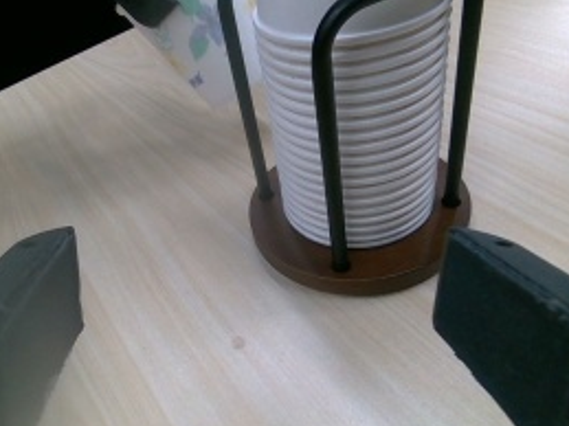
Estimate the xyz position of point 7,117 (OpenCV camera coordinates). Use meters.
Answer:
(-0.254, -0.089, 0.409)

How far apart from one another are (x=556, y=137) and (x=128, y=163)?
0.843 ft

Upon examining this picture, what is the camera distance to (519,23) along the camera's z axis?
0.377 m

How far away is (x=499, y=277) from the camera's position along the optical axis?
8.4cm

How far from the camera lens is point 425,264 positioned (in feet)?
0.701

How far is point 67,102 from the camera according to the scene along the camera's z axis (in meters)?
0.409

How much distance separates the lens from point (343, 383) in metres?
0.191

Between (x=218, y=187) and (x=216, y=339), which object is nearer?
(x=216, y=339)

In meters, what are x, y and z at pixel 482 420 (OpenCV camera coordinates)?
(0.068, 0.073, 0.176)

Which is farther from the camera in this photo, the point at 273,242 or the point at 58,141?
the point at 58,141

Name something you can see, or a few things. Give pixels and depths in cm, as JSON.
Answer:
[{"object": "tilted printed cup", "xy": [196, 27], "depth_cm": 25.1}]

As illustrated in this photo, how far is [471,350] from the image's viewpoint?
93 millimetres

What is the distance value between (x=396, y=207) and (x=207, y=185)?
126mm

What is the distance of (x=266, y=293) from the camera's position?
0.745 feet

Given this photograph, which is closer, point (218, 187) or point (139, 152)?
point (218, 187)

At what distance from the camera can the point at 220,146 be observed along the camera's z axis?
322mm

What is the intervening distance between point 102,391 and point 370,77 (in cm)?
16.7

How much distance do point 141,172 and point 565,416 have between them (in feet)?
0.927
